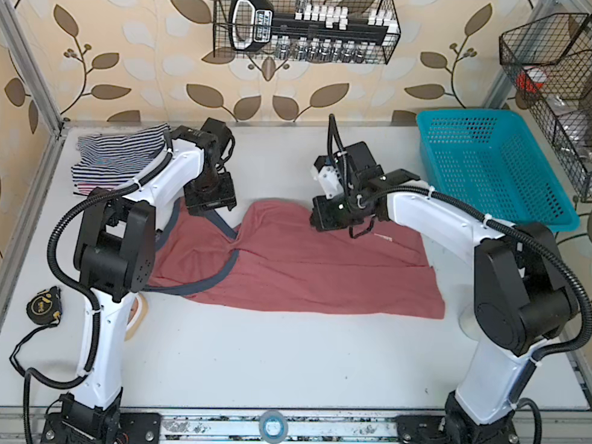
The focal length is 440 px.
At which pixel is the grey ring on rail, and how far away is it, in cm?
(273, 426), 76.6 cm
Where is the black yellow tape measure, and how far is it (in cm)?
(46, 307), 87.5 cm
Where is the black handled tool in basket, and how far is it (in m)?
(252, 21), 0.847 m
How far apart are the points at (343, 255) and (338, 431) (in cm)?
34.1
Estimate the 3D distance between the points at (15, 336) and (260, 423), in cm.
50.1
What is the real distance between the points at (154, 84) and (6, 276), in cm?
57.6
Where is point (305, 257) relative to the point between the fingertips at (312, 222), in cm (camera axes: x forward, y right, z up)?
2.4, -1.2, -7.9
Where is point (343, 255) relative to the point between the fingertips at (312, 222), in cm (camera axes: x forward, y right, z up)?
2.9, 7.2, -7.6
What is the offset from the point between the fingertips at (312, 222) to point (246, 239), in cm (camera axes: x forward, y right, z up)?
4.2, -14.1, -4.3
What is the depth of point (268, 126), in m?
1.253
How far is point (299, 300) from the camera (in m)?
0.906
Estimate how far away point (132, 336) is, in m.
0.867
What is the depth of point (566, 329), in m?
0.924
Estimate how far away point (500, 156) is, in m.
1.137
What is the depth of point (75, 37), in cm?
105.5
